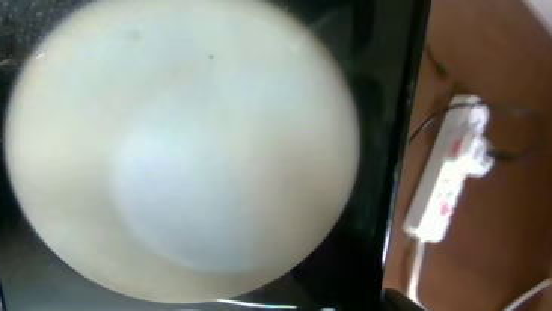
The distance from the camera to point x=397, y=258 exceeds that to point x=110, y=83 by 64cm.
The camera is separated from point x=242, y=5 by 7cm.
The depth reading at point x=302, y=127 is 8cm.
